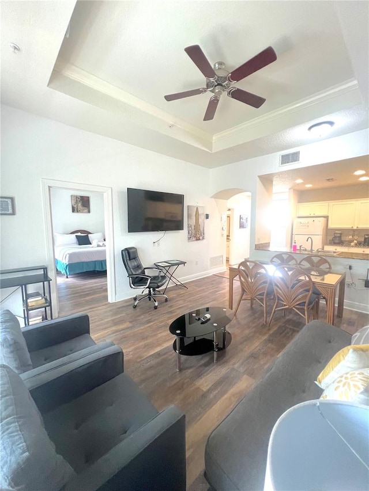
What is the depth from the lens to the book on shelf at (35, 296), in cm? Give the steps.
Edge pixels: (27, 296), (42, 296)
Real size across the view ≈ 21.6 cm
Size in the image = 42 - 27 = 15 px
Focal length ≈ 200 px
Distance = focal length * real size / size in the image = 200 * 21.6 / 15 = 288.0 cm
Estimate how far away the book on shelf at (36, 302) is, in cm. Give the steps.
Edge pixels: (28, 306), (47, 303)
Real size across the view ≈ 27.6 cm
Size in the image = sqrt((47 - 28)^2 + (306 - 303)^2) = 19 px
Distance = focal length * real size / size in the image = 200 * 27.6 / 19 = 290.5 cm
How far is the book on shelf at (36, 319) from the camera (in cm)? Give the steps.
Edge pixels: (28, 320), (47, 316)
Real size across the view ≈ 27.0 cm
Size in the image = sqrt((47 - 28)^2 + (320 - 316)^2) = 19 px
Distance = focal length * real size / size in the image = 200 * 27.0 / 19 = 284.2 cm
